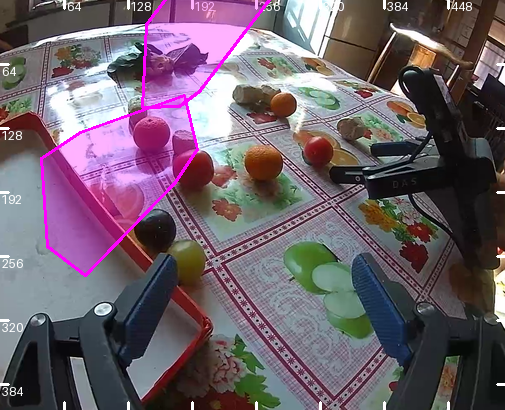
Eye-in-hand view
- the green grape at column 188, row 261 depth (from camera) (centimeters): 15
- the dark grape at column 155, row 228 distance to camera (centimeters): 16
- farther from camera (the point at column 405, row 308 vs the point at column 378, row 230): point at column 378, row 230
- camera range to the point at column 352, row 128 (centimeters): 31
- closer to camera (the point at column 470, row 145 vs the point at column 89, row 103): point at column 470, row 145
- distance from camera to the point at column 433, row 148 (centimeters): 20
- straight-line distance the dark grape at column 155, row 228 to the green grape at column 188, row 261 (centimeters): 3
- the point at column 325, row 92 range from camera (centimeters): 42
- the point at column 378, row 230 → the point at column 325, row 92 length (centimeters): 31
